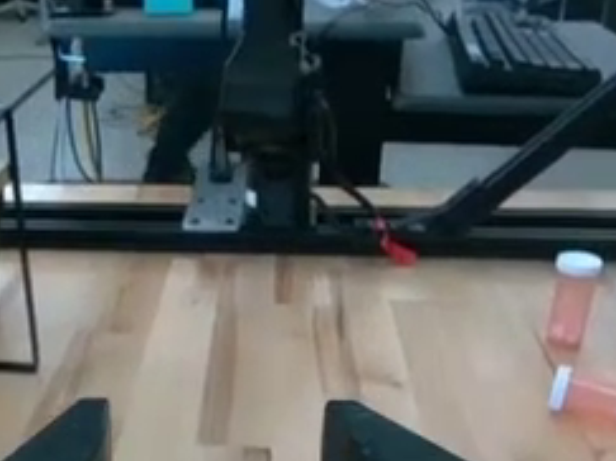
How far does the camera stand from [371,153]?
3.380 ft

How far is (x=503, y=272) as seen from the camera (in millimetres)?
710

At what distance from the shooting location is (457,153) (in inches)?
40.77

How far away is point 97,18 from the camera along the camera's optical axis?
1034mm

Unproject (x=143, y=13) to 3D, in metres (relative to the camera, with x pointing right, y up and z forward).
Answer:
(-0.216, 0.281, 1.065)

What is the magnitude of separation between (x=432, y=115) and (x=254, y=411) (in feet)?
1.959

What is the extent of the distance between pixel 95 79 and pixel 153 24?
135 mm

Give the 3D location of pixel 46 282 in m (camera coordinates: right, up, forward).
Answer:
(-0.215, -0.042, 0.651)

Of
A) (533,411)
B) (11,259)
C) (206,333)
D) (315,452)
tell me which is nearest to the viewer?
(315,452)

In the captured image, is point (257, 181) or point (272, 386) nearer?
point (272, 386)

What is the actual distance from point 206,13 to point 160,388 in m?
0.666

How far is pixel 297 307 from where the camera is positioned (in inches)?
24.89

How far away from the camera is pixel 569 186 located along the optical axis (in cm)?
88.1

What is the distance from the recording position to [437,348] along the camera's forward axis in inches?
23.06

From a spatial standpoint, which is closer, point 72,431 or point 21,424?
point 72,431

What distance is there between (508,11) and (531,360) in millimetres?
957

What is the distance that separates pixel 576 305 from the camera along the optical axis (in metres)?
0.594

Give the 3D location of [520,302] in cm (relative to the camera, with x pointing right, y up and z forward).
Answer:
(15.6, -5.6, 66.1)

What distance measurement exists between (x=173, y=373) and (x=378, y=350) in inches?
5.59

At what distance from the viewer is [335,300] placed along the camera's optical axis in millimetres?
649

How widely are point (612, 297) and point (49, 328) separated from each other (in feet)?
1.394

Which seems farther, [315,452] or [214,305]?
[214,305]

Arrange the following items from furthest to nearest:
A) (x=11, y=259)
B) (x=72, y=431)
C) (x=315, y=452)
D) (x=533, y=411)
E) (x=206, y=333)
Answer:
(x=11, y=259) > (x=206, y=333) > (x=533, y=411) > (x=315, y=452) > (x=72, y=431)
